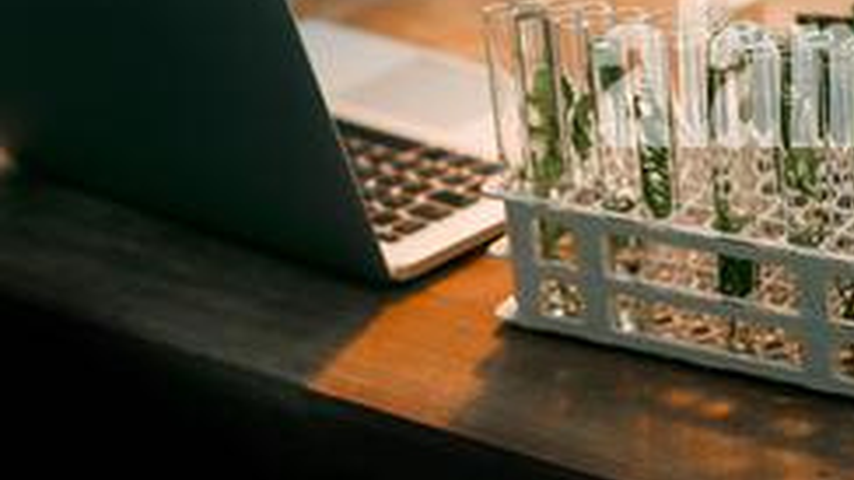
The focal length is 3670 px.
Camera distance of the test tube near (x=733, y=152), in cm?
164.6cm
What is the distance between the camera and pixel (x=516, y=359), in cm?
169.2cm
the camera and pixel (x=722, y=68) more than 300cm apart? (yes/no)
no
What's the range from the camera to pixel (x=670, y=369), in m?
1.671m
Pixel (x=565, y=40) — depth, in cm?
167.8cm
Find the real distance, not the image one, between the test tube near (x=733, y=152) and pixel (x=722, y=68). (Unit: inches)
1.5in
